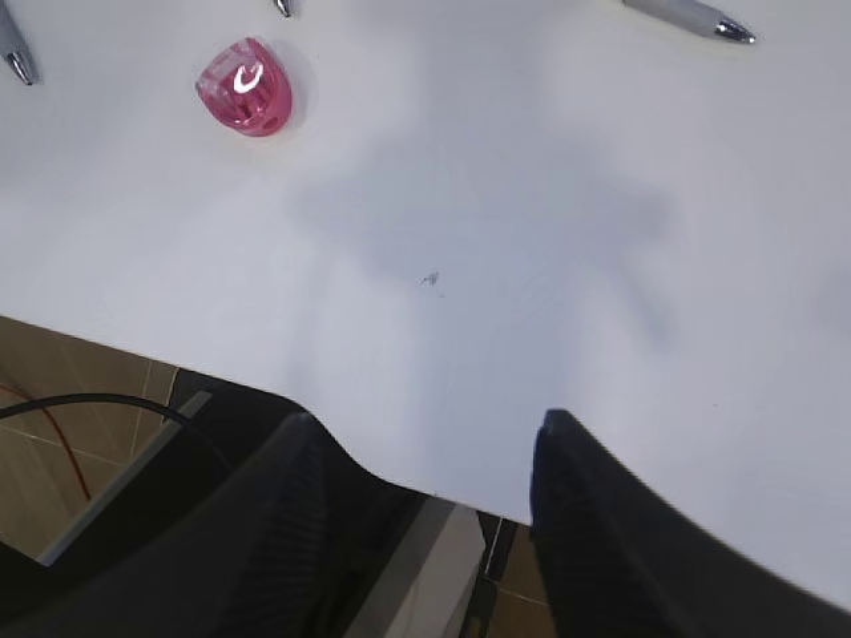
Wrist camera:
To bring the tool in line with the pink translucent pencil sharpener, nudge it left.
The approach-axis offset between the TCP and the pink translucent pencil sharpener is 8.2 inches.
In the wrist camera frame, the gripper points at the pink translucent pencil sharpener by going up.
